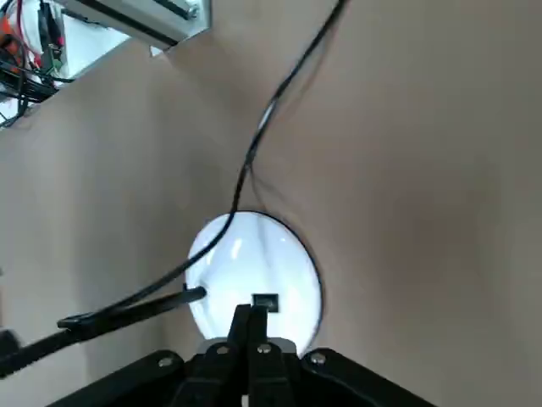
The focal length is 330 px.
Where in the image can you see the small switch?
(264,301)

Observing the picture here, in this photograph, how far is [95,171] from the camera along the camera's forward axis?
409mm

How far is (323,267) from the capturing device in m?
0.257

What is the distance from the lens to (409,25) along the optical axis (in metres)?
0.219

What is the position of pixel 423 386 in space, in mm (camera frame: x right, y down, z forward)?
(104, 125, 224)

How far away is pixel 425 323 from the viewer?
0.726 feet

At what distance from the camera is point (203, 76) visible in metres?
0.312

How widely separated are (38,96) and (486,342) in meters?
0.606

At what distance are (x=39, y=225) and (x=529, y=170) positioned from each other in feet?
1.922

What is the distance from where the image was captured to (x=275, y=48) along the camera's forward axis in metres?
0.271

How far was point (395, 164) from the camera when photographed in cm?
22.7

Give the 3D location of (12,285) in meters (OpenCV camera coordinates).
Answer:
(-0.433, 0.134, 0.543)

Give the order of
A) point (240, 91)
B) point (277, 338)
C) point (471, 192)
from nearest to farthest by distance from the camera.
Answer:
point (277, 338) → point (471, 192) → point (240, 91)

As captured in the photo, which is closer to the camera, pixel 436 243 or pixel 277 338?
pixel 277 338

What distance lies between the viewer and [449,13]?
20.7 cm

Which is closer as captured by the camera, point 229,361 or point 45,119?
point 229,361

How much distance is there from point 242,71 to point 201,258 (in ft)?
0.563

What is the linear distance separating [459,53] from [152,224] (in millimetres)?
315
